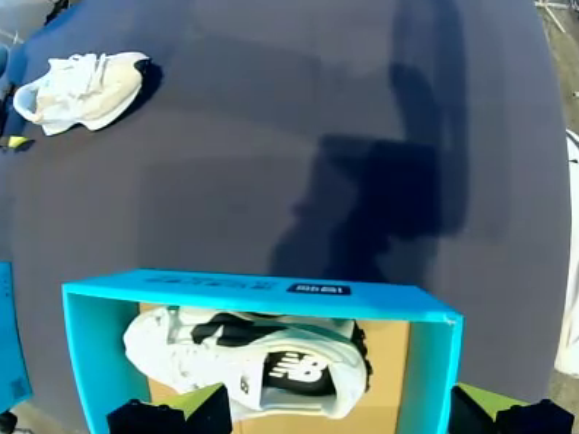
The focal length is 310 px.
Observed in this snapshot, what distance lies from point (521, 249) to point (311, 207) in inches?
10.66

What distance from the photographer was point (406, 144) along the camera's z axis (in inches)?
13.50

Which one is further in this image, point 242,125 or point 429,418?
point 242,125

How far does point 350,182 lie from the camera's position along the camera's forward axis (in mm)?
350

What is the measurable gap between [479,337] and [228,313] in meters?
0.30

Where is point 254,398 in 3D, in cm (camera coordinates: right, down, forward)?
(-3.6, 15.3, 23.2)

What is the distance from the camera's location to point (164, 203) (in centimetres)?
38.9

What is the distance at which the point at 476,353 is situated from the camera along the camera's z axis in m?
0.30

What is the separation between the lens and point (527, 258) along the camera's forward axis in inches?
11.96

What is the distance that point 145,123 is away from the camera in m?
0.41

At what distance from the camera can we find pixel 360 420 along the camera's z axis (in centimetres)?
31.8

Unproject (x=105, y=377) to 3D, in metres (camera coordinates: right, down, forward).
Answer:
(-0.233, 0.176, 0.288)

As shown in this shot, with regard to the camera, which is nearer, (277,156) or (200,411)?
(200,411)

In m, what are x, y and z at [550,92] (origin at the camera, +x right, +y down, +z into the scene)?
(0.371, -0.216, 0.314)

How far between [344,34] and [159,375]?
0.48 m

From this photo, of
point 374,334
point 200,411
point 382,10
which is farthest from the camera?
point 382,10

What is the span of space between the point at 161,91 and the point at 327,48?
24.2cm

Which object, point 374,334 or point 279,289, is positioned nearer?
point 279,289

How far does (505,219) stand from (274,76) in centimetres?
34.5

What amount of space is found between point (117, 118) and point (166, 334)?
0.34 meters

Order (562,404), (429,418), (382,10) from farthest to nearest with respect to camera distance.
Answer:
(562,404), (382,10), (429,418)

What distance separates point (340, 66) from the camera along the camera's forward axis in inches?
14.38

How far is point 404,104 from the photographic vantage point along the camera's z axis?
348 mm
